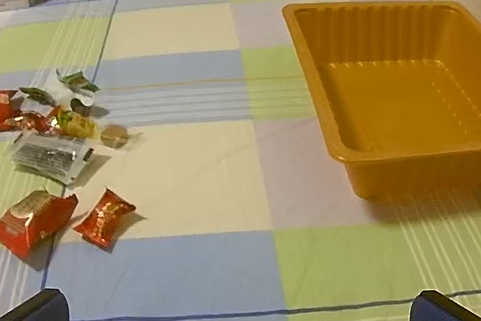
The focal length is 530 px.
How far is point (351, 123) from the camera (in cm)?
49.2
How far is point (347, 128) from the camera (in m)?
0.486
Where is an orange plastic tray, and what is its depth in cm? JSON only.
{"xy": [422, 102], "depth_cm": 51.9}
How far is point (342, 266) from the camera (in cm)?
36.6
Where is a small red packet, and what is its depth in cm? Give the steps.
Location: (99, 226)
Opposite edges: (89, 241), (118, 196)
Apparent size = √((118 - 89)² + (241 - 196)²) = 54 px
Physical size ≈ 4.3 cm
Depth = focal length · physical size / apparent size = 530 · 4.3 / 54 = 42.2 cm
